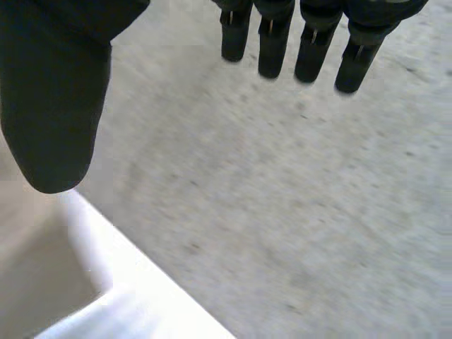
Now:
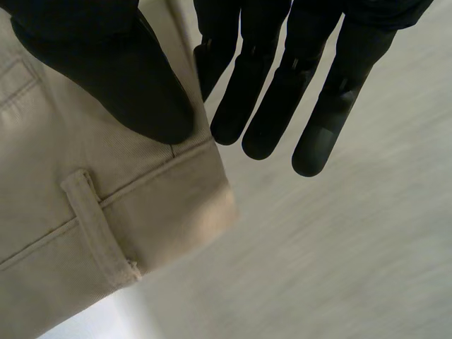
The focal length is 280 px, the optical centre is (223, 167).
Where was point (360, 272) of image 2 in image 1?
[426, 183]
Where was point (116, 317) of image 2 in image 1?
[179, 323]
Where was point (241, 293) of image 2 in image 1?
[305, 251]
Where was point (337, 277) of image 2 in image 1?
[403, 196]
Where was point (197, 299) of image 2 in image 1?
[258, 274]
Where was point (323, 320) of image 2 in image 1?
[403, 248]
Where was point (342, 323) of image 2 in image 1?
[425, 243]
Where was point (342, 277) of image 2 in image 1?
[408, 195]
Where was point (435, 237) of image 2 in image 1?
out of view
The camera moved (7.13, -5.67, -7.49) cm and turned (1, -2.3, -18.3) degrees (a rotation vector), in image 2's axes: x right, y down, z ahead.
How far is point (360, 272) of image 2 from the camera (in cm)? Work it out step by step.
In image 1: (426, 183)
Lens distortion: small
With the camera's turn undone = (426, 183) rotated by (-1, 2.3, 18.3) degrees = (427, 255)
Parallax in x = 427 - 360 = 67 px
Pixels from centre = 427 - 223 = 204 px
Depth = (focal length * move right - pixels from centre * move ahead) / parallax = (280 * 7.13 - 204 * (-7.49)) / 67 = (1996.4 - (-1527.96)) / 67 = 3524.36 / 67 = 52.6 cm
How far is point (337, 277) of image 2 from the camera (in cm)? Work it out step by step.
In image 1: (403, 196)
Lens distortion: small
With the camera's turn undone = (403, 196) rotated by (-1, 2.3, 18.3) degrees = (400, 260)
Parallax in x = 400 - 337 = 63 px
Pixels from centre = 400 - 223 = 177 px
Depth = (focal length * move right - pixels from centre * move ahead) / parallax = (280 * 7.13 - 177 * (-7.49)) / 63 = (1996.4 - (-1325.73)) / 63 = 3322.13 / 63 = 52.7 cm
